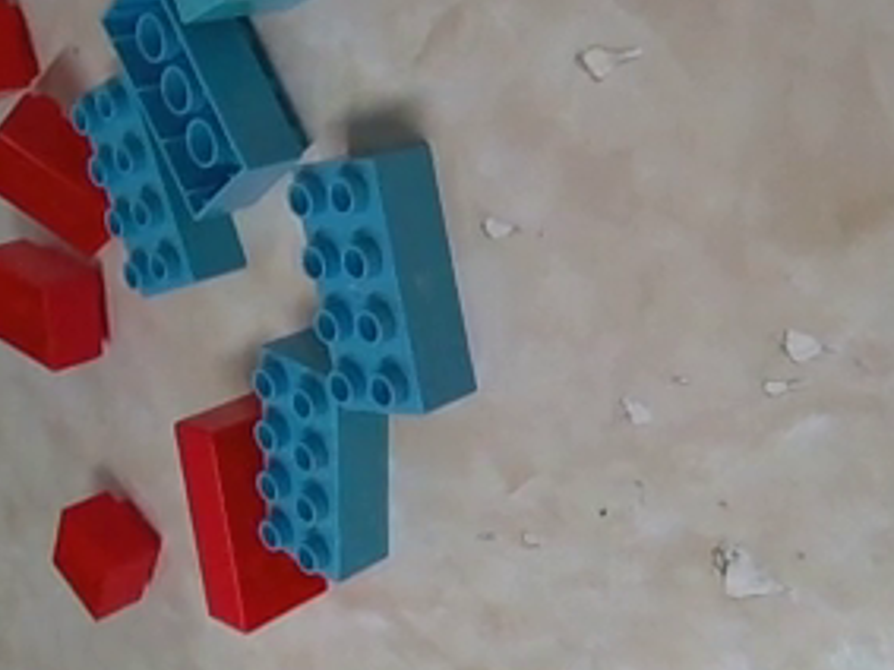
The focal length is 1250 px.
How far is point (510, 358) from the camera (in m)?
0.303
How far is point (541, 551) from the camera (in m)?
0.315
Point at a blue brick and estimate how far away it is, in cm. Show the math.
Pixel: (377, 248)
Edge pixels: (356, 159), (407, 413)
Size in pixels = √((407 - 356)² + (413 - 159)²) = 259 px
Real size ≈ 6.3 cm
Depth = focal length × real size / size in pixels = 1250 × 6.3 / 259 = 30.4 cm
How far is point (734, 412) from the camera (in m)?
0.263
